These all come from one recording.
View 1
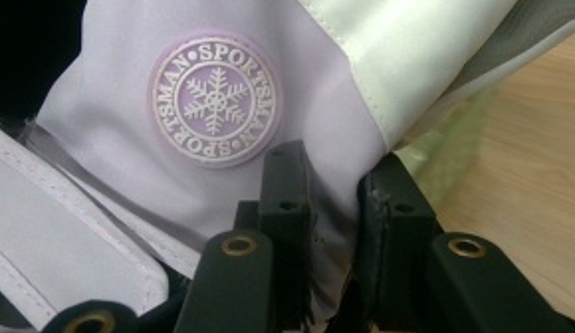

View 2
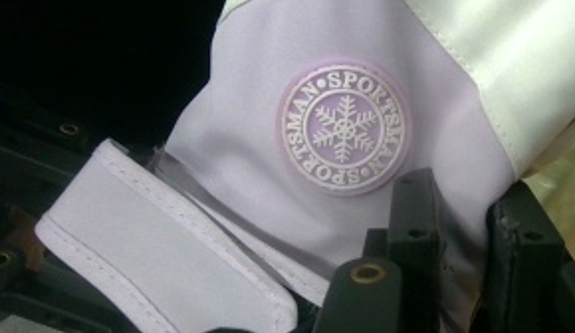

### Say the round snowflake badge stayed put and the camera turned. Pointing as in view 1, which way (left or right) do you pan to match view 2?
left

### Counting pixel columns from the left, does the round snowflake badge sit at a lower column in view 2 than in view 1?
no

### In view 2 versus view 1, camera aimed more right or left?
left

